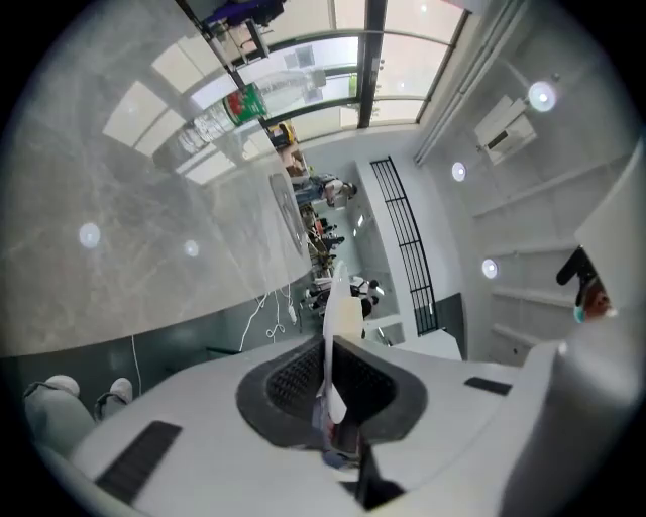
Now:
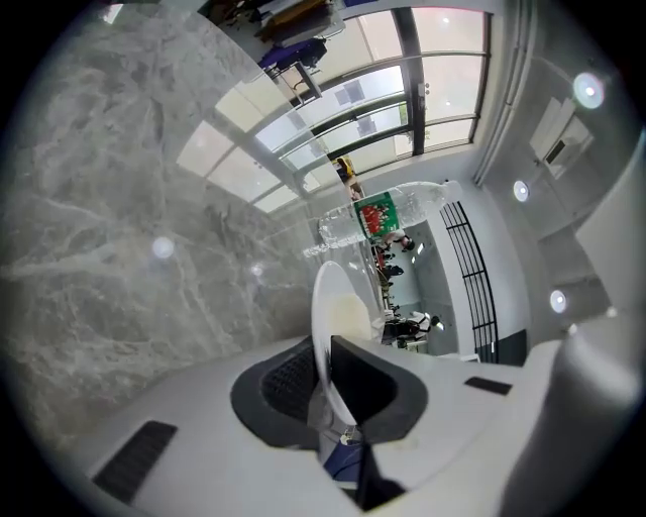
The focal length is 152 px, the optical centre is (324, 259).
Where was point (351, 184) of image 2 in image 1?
[292, 151]
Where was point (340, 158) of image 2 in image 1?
[282, 123]
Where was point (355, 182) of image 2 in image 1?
[297, 150]
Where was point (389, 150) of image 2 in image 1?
[334, 121]
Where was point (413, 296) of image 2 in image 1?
[355, 265]
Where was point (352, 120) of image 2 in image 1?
[298, 85]
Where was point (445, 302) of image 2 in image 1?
[384, 270]
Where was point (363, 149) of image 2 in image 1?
[307, 117]
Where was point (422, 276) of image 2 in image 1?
[363, 247]
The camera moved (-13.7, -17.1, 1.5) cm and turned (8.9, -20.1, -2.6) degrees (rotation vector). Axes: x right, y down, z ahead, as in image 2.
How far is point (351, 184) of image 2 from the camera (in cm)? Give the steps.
Match in image 1: (292, 151)
Lens distortion: too large to triangulate
Estimated depth ≈ 362.6 cm
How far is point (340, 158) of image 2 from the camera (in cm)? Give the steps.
Match in image 1: (282, 123)
Lens distortion: too large to triangulate
Estimated depth ≈ 335.2 cm
